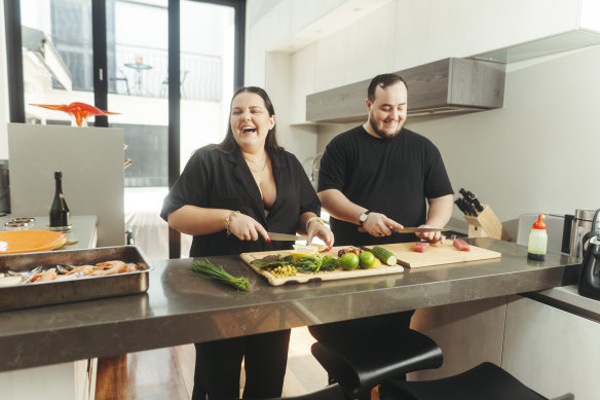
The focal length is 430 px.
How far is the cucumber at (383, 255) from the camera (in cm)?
137.1
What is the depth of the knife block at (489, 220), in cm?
234.0
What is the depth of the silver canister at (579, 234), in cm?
163.1
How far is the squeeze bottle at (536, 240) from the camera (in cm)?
156.1
